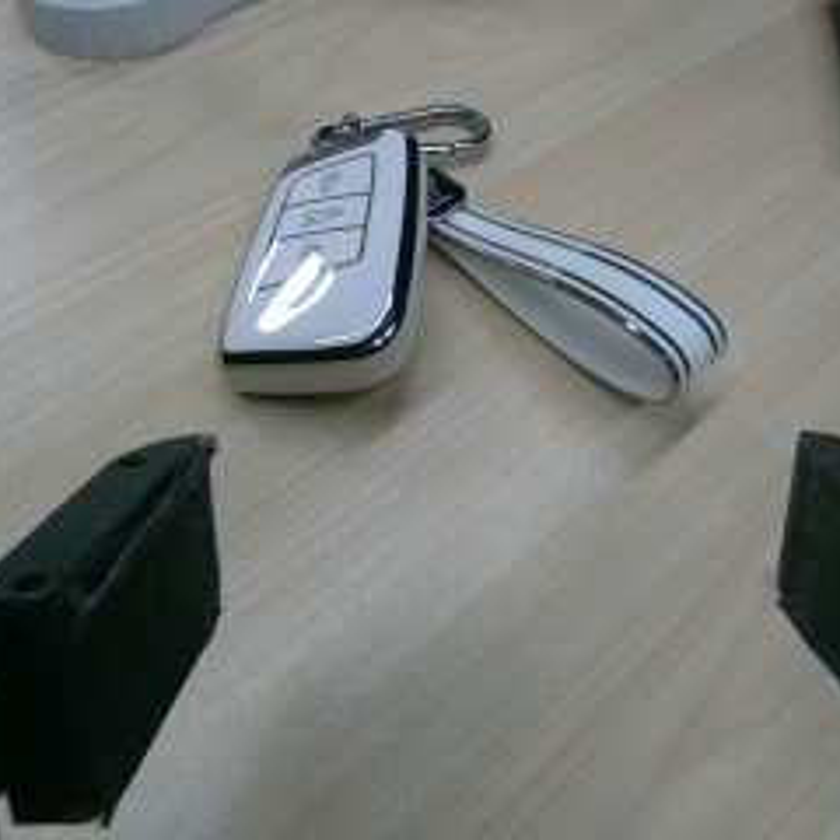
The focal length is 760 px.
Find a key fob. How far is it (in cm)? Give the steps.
Position in the image: (323, 302)
Endpoints: (251, 254), (418, 270)
Apparent size = sqrt((418 - 251)^2 + (270 - 254)^2) = 168 px
Actual size ≈ 3.6 cm
Distance from the camera = focal length * actual size / apparent size = 760 * 3.6 / 168 = 16.3 cm
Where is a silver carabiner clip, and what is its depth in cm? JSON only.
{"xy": [428, 117], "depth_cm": 21.6}
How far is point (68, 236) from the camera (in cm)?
18.2
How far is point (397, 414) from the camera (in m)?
0.16
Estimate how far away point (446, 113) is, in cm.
21.7
